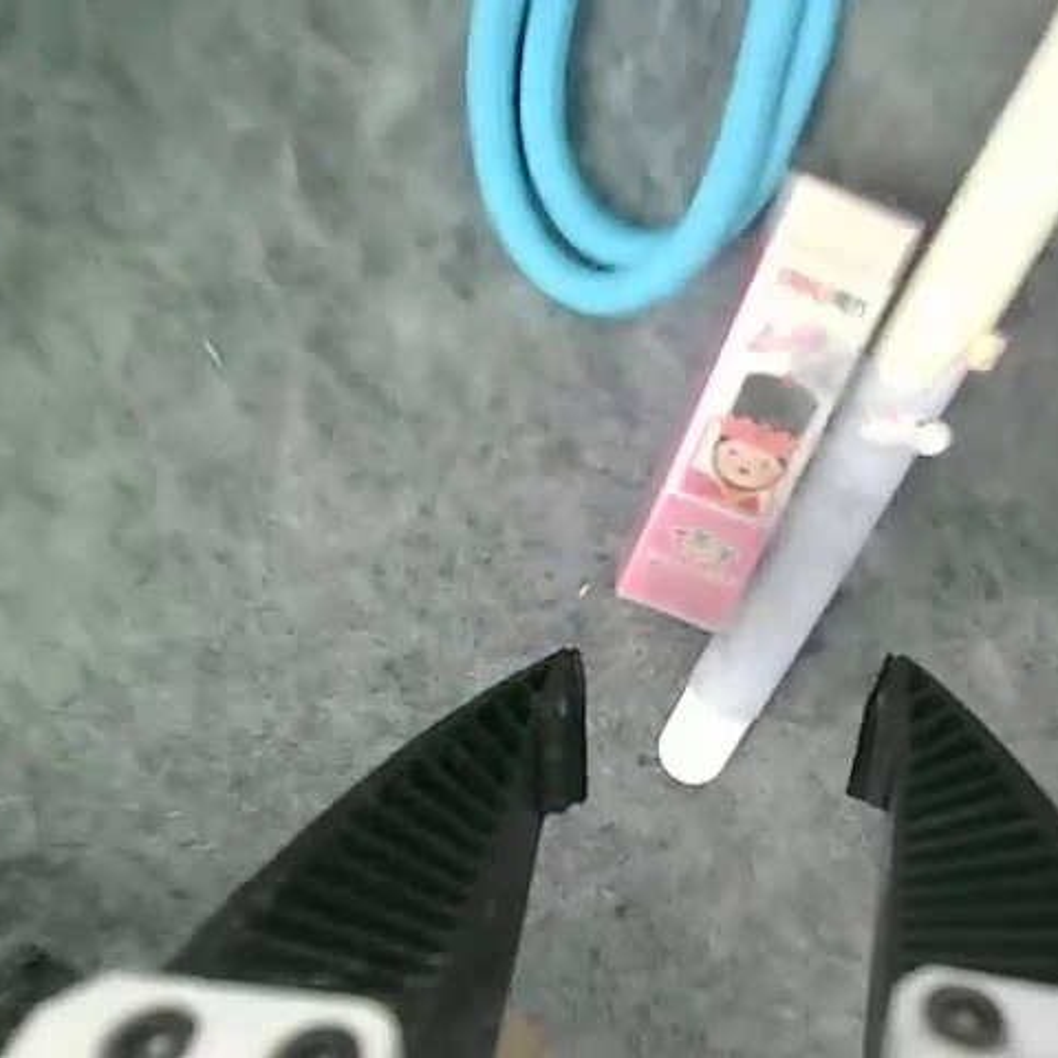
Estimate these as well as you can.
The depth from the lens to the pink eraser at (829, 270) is 11.9 centimeters.
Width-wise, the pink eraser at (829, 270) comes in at 1.6 centimeters.
